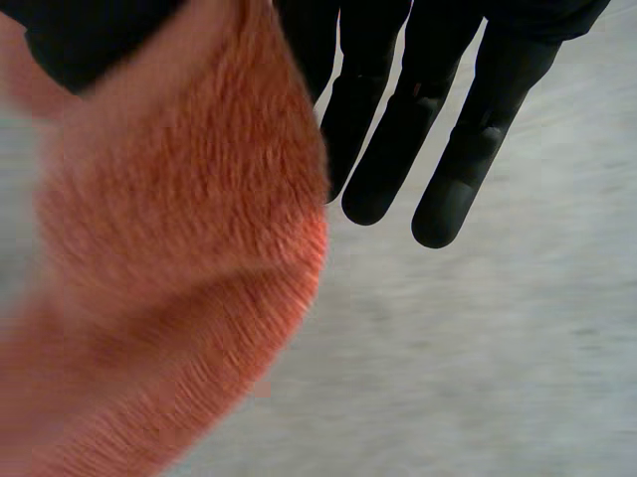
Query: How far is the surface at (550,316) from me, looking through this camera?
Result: 58.6 cm.
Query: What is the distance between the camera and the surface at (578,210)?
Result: 64.3 cm.
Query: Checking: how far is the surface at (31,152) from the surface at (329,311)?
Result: 50.3 cm.
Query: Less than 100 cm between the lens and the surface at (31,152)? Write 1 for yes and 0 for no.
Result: 1
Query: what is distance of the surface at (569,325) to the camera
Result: 58.5 cm.
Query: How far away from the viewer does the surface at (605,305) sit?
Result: 59.9 cm.
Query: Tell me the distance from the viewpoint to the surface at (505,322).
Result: 57.6 cm.
